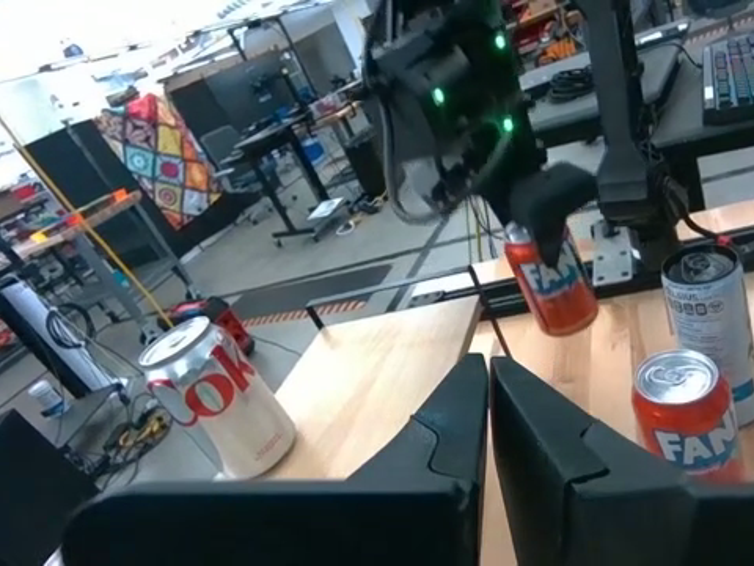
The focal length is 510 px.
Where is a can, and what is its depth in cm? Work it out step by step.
Position in the image: (550, 283)
Opposite edges: (520, 288), (580, 262)
Apparent span = sqrt((580 - 520)^2 + (288 - 262)^2) = 65 px
Physical span: about 6.3 cm
Distance = focal length * physical span / apparent span = 510 * 6.3 / 65 = 49.4 cm
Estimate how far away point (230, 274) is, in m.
4.386
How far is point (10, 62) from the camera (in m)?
4.201
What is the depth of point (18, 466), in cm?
194.8
